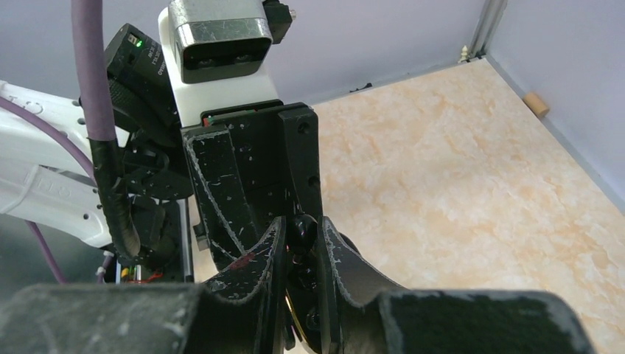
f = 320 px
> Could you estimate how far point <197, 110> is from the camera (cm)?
17.6
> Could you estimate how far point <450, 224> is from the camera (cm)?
53.3
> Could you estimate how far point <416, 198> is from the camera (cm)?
56.4
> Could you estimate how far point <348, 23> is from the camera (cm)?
63.9
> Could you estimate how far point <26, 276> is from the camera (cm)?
56.1
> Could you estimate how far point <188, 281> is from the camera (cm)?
53.1
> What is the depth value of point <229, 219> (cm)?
16.8
